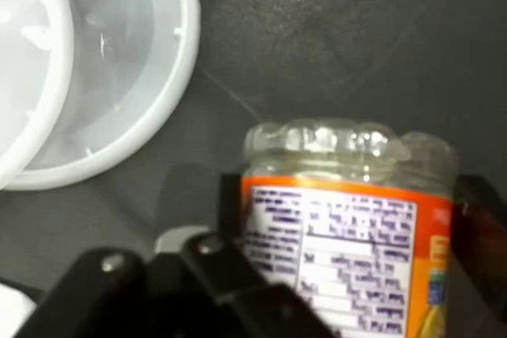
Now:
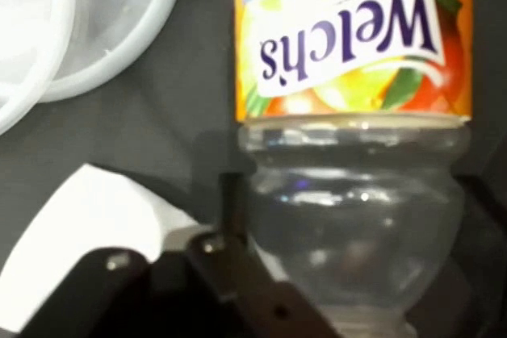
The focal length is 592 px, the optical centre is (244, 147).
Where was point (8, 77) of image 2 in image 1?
out of view
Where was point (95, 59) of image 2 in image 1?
[74, 155]
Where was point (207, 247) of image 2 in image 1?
on the gripper
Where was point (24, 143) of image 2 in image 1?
out of view
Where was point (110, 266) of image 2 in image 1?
on the gripper
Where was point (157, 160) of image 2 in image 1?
hidden
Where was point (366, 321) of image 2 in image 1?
out of view
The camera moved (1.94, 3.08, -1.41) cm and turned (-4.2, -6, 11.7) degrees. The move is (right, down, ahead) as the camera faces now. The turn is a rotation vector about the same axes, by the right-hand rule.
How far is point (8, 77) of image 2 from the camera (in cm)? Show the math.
Match in image 1: out of view, so can't triangulate
Depth by eye ~ 22.0 cm
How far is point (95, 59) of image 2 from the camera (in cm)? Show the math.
Match in image 1: (74, 155)
Lens distortion: small
Without the rotation = (74, 155) rotated by (4.2, 6, -11.7) degrees = (140, 139)
Disparity in y = 139 - 59 = 80 px
Pixels from centre = 139 - 147 = -8 px
Depth = (focal length * move down - pixels from centre * move ahead) / disparity = (592 * 3.08 - (-8) * (-1.41)) / 80 = (1823.36 - 11.28) / 80 = 1812.08 / 80 = 22.7 cm
